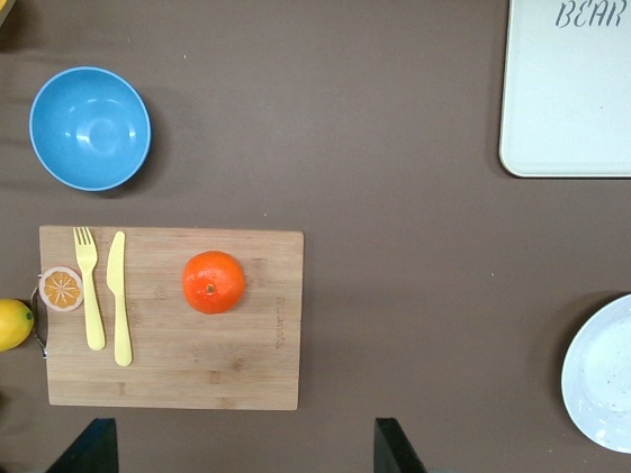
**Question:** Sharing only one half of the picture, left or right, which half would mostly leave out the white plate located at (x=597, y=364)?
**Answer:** Left

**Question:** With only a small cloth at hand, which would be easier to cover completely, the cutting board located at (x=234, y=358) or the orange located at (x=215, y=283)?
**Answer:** The orange

